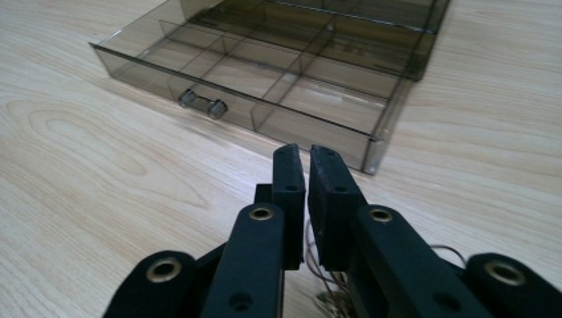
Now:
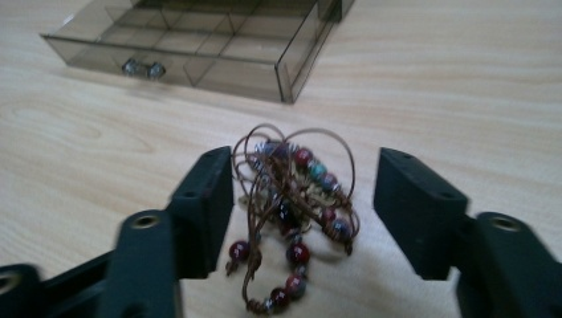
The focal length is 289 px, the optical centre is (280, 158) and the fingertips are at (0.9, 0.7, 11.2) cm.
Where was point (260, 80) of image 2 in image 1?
[336, 139]
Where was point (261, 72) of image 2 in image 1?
[343, 133]
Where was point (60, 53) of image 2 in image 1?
[104, 62]
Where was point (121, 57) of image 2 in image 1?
[176, 83]
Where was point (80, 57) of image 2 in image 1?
[125, 70]
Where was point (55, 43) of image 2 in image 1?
[102, 52]
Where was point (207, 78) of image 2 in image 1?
[270, 124]
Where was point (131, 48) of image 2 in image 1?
[193, 78]
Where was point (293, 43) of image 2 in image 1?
[388, 110]
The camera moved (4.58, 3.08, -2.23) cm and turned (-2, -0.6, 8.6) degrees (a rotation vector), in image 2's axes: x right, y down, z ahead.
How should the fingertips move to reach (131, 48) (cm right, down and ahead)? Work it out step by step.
In image 1: (193, 78)
Lens distortion: small
With the camera's turn undone = (193, 78) rotated by (2, 0.6, -8.6) degrees = (184, 81)
Disparity in x = 184 − 131 = 53 px
Pixels from centre = 184 − 280 = -96 px
Depth = (focal length × move right − pixels from centre × move ahead) / disparity = (289 × 4.58 − (-96) × (-2.23)) / 53 = (1323.62 − 214.08) / 53 = 1109.54 / 53 = 20.9 cm
Right of the camera = (x − centre x) × depth / focal length = (131 − 280) × 20.9 / 289 = -10.8 cm
Down from the camera = (y − centre y) × depth / focal length = (48 − 158) × 20.9 / 289 = -8.0 cm
From the fingertips = (right, down, depth) − fingertips = (-10.8, -8.0, 20.9) − (0.9, 0.7, 11.2) = (-11.7, -8.7, 9.7) cm
Between the fingers? no
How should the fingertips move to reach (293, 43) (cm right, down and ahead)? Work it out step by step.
In image 1: (388, 110)
Lens distortion: small
With the camera's turn undone = (388, 110) rotated by (2, 0.6, -8.6) degrees = (383, 83)
Disparity in x = 383 − 293 = 90 px
Pixels from centre = 383 − 280 = 103 px
Depth = (focal length × move right − pixels from centre × move ahead) / disparity = (289 × 4.58 − 103 × (-2.23)) / 90 = (1323.62 − (-229.69)) / 90 = 1553.31 / 90 = 17.3 cm
Right of the camera = (x − centre x) × depth / focal length = (293 − 280) × 17.3 / 289 = 0.8 cm
Down from the camera = (y − centre y) × depth / focal length = (43 − 158) × 17.3 / 289 = -6.9 cm
From the fingertips = (right, down, depth) − fingertips = (0.8, -6.9, 17.3) − (0.9, 0.7, 11.2) = (-0.1, -7.6, 6.1) cm
Between the fingers? no
